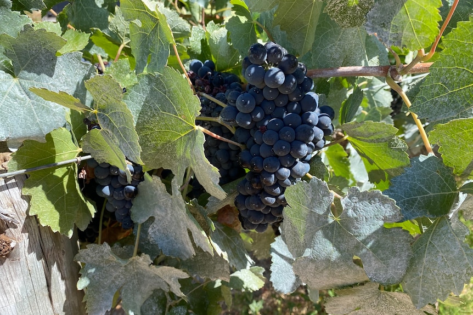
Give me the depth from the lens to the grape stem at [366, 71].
Close to 448 millimeters.
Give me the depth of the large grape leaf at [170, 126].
Close to 428 millimeters.
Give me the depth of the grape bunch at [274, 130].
Close to 423 millimeters.
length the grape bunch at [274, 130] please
151 millimeters.
